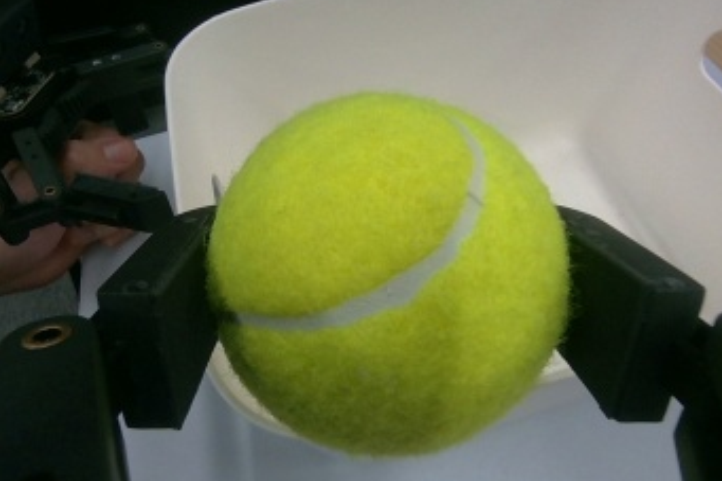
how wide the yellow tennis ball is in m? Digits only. 0.064
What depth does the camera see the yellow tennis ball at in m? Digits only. 0.068
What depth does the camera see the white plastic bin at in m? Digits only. 0.277
